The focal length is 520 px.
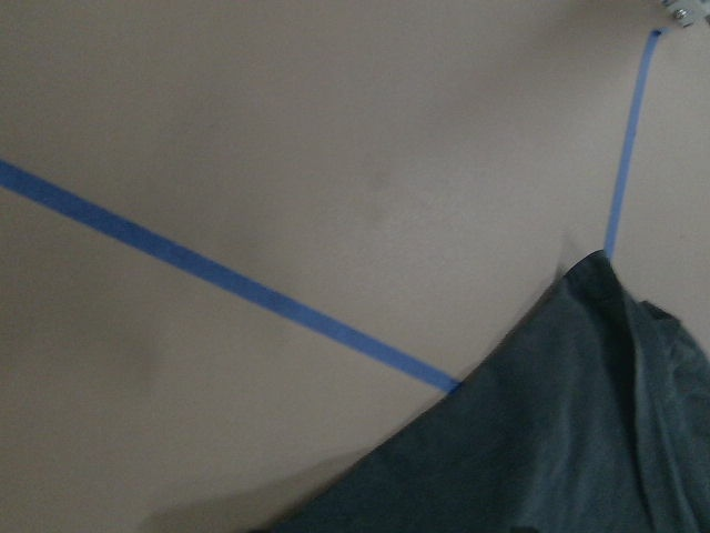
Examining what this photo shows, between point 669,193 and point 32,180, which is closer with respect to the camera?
point 32,180

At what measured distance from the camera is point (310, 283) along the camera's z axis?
233mm

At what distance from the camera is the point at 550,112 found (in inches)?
12.44

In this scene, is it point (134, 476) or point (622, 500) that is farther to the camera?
point (622, 500)

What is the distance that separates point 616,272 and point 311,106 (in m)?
0.208

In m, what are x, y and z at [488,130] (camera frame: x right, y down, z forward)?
(0.076, -0.079, 0.293)

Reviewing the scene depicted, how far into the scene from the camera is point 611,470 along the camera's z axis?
11.35 inches

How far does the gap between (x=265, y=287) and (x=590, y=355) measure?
19.1cm

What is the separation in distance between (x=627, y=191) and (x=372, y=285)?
19.7cm

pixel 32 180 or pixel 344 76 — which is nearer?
pixel 32 180

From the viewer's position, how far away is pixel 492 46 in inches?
11.97

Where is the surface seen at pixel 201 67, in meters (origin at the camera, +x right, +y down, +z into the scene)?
(-0.068, -0.089, 0.228)

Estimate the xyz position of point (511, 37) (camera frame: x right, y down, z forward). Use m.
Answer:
(0.095, -0.140, 0.312)

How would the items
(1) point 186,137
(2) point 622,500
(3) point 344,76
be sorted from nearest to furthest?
(1) point 186,137 → (3) point 344,76 → (2) point 622,500

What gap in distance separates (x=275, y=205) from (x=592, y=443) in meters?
0.215

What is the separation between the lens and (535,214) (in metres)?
0.297

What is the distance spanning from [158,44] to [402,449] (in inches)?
8.22

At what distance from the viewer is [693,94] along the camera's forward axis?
381mm

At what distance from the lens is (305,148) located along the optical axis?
0.243 metres

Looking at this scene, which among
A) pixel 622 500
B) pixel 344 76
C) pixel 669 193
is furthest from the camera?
pixel 669 193

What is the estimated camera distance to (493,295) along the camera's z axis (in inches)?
10.86

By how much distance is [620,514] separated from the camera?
0.286 meters

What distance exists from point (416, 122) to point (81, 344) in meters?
0.189
